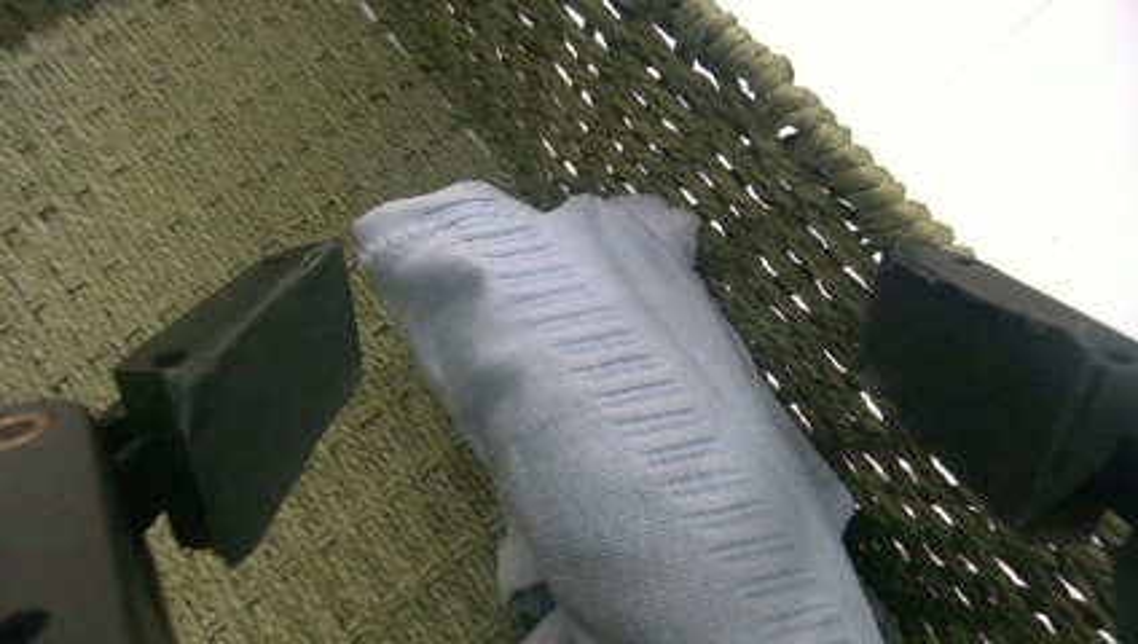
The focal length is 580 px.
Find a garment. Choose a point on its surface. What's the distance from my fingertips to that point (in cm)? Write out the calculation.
Where the fingertips would meet: pixel (594, 296), depth ~ 10.8 cm
Garment: pixel (677, 505), depth ~ 10.4 cm
Forward = object depth - fingertip depth = 10.4 - 10.8 = -0.4 cm
Right of the fingertips ~ 1.5 cm
Down from the fingertips ~ 3.8 cm
Distance = sqrt(forward**2 + right**2 + down**2) = sqrt((-0.4)**2 + 1.5**2 + 3.8**2) = 4.1 cm
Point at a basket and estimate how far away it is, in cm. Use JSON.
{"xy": [216, 124], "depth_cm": 21.0}
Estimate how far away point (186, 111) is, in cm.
20.9
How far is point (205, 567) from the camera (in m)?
0.171
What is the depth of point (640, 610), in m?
0.102
